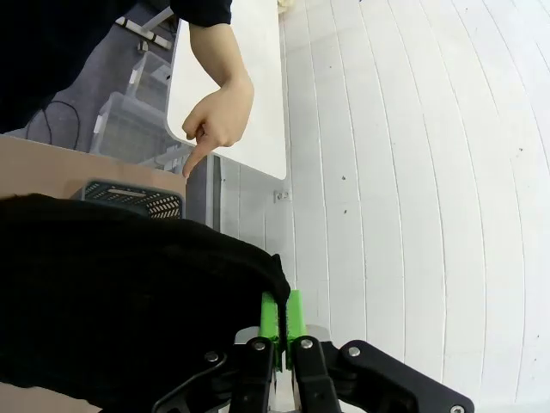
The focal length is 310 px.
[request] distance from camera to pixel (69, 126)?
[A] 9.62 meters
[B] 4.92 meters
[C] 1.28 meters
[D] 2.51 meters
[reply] C
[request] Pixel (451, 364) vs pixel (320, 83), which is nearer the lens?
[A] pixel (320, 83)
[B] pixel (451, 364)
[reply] B
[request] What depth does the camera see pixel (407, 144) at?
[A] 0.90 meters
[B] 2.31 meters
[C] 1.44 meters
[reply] C
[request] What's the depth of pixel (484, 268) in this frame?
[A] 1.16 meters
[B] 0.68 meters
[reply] A
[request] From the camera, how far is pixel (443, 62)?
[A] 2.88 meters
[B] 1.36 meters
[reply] B
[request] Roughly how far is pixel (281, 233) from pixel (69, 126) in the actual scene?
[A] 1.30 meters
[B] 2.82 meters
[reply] A
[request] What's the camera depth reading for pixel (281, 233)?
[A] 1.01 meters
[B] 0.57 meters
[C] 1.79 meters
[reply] C
